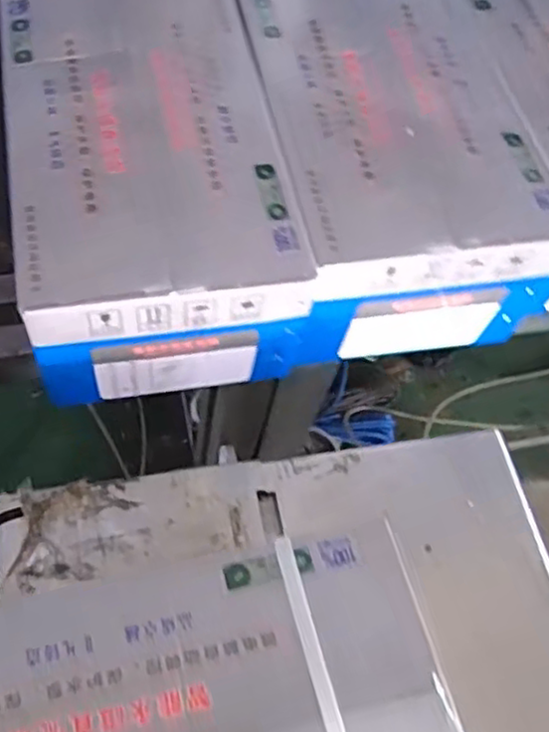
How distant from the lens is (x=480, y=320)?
0.685 metres

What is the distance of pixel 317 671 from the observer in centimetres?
45.0

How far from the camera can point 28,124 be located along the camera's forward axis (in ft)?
1.892

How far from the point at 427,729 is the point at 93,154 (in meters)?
0.493

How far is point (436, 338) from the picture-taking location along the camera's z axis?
0.698 m

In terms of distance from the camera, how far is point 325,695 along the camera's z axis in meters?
0.443

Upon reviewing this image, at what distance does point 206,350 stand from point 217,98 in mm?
227

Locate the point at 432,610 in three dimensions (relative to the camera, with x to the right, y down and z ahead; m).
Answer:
(0.138, 0.218, 0.637)

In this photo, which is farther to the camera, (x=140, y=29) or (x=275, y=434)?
(x=275, y=434)

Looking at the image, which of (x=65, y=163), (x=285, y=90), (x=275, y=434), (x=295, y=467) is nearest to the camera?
(x=65, y=163)

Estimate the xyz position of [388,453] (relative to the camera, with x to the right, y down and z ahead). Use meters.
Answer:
(0.114, 0.089, 0.726)

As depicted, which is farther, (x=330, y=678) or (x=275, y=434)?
(x=275, y=434)

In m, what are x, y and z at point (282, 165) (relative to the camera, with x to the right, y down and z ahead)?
(0.005, -0.171, 0.593)

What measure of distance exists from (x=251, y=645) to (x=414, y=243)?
13.15 inches

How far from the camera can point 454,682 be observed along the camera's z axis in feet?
1.985

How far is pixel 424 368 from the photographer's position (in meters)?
1.590

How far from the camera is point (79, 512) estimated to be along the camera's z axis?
653 mm

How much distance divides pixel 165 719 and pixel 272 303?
0.308 m

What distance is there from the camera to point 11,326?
2.197 ft

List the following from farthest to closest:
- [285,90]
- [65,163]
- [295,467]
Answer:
[295,467], [285,90], [65,163]

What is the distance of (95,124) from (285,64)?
194 millimetres

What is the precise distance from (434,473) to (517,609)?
14.4 cm
